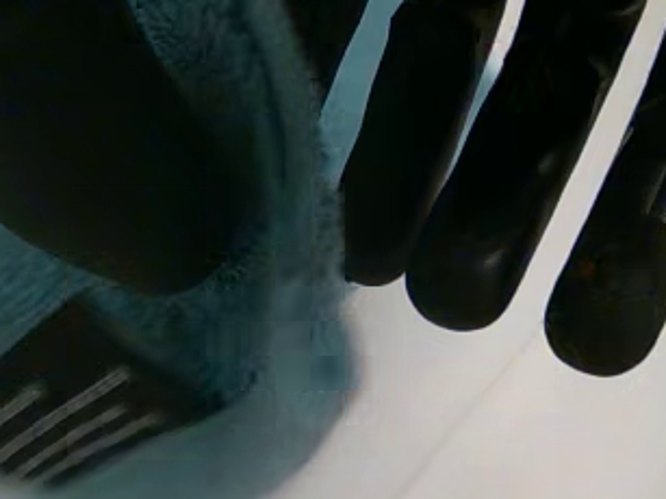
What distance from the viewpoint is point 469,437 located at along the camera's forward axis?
1.020ft

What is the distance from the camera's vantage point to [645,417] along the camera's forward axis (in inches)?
15.66

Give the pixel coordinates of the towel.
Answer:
(280,335)

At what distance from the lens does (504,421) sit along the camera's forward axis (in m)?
0.326

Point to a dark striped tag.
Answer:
(63, 413)

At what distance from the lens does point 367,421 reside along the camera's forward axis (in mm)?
281
